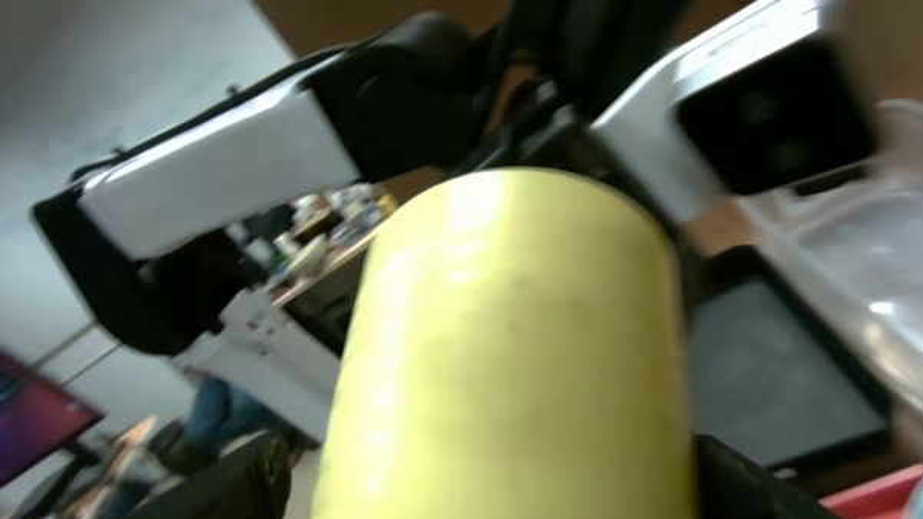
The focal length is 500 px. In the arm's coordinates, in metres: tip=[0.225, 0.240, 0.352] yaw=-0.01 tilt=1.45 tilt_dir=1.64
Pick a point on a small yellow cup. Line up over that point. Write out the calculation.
Small yellow cup: at (507, 353)
Where the gripper would land: (485, 457)
Error right in the image ≈ 0.016 m
Error up in the image ≈ 0.000 m
Image right, in the arm's axes = (cos(yaw), sin(yaw)) = (cos(-0.01), sin(-0.01)) = (1.000, -0.010)
Image up, in the arm's axes = (-sin(yaw), cos(yaw)) = (0.010, 1.000)
Move = error right · image right + error up · image up = 0.016 · (1.000, -0.010) + 0.000 · (0.010, 1.000) = (0.016, 0.000) m
Target = tip + move = (0.225, 0.240) + (0.016, 0.000) = (0.241, 0.240) m
Distance to move = √(0.016² + 0.000²) = 0.016 m
Lined up already (within 0.02 m)? 0.016 < 0.02, so yes
